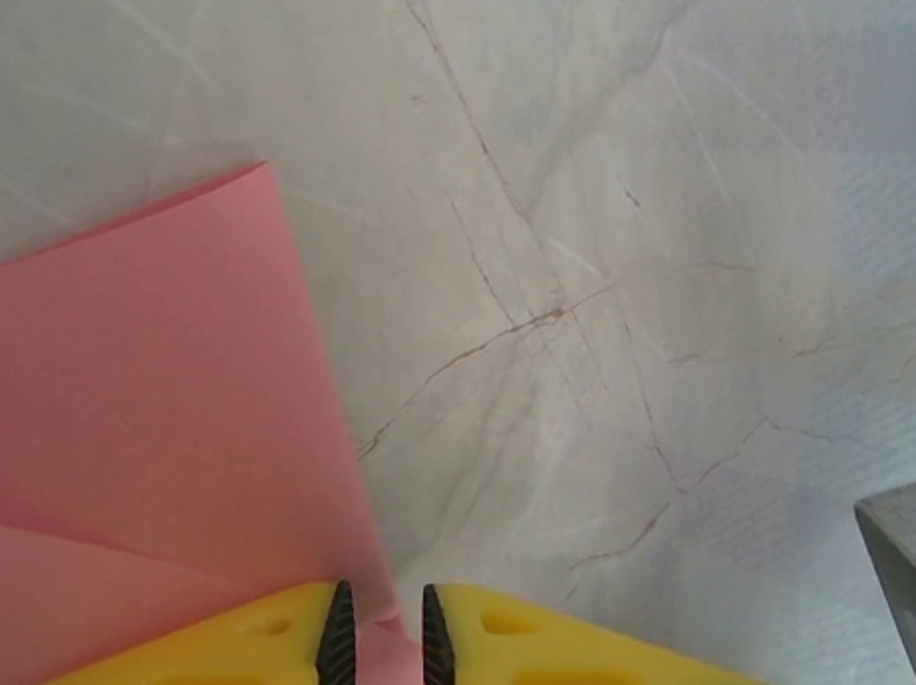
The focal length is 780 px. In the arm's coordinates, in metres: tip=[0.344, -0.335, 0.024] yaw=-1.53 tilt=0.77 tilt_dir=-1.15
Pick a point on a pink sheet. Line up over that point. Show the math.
Pink sheet: pixel (78, 449)
Going straight down, the gripper lands at: (356, 606)
Gap right in the picture ~ -0.033 m
Gap up in the picture ~ 0.028 m
Picture right, in the arm's axes = (cos(yaw), sin(yaw)) = (cos(-1.53), sin(-1.53)) = (0.041, -0.999)
Picture up, in the arm's axes = (-sin(yaw), cos(yaw)) = (0.999, 0.041)
Move = gap right * picture right + gap up * picture up = -0.033 * (0.041, -0.999) + 0.028 * (0.999, 0.041) = (0.027, 0.034) m
New position = tip + move = (0.344, -0.335) + (0.027, 0.034) = (0.371, -0.301) m
Length of the move = sqrt(0.027**2 + 0.034**2) = 0.043 m
Lined up to begin with (within 0.02 m)? 0.043 >= 0.02, so no
